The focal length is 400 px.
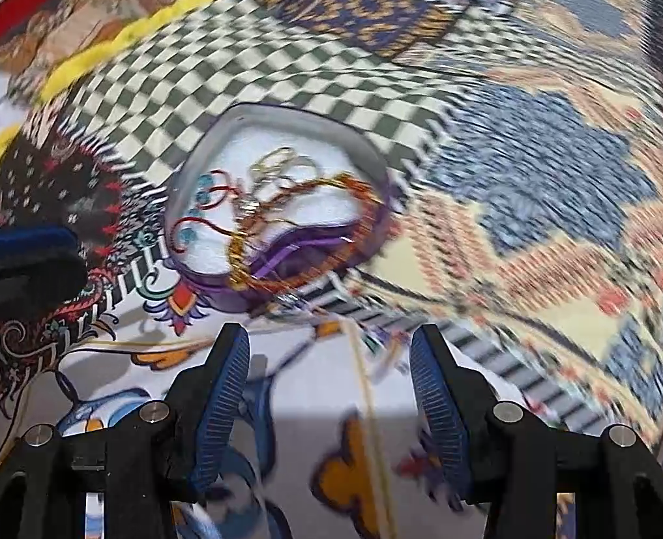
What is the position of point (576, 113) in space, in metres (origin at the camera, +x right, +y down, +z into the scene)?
(0.161, -0.098, 0.213)

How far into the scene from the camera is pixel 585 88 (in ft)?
0.74

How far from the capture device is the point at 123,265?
0.19m

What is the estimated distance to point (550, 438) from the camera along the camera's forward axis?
0.07 m

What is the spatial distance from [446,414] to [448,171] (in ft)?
0.47

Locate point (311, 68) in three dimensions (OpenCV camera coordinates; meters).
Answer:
(-0.014, -0.142, 0.261)

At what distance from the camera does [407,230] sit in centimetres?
18.7

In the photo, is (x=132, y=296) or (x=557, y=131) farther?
(x=557, y=131)

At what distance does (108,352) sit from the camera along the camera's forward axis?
0.16 m

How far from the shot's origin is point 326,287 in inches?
6.97

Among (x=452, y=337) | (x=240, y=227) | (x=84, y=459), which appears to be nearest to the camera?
(x=84, y=459)

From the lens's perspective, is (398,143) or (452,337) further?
(398,143)

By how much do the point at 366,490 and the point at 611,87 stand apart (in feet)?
1.00

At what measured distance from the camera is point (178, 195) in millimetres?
173

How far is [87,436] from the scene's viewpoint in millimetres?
71

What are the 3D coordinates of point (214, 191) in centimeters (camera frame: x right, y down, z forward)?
(-5.5, -3.6, 18.1)

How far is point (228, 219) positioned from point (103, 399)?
0.302ft

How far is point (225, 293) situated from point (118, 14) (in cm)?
77.1

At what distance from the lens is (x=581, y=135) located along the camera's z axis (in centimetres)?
20.4

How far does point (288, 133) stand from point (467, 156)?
9.4 cm

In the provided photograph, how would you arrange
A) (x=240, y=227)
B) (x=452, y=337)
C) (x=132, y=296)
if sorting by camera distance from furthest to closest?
1. (x=132, y=296)
2. (x=240, y=227)
3. (x=452, y=337)

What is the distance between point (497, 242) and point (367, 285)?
0.208ft
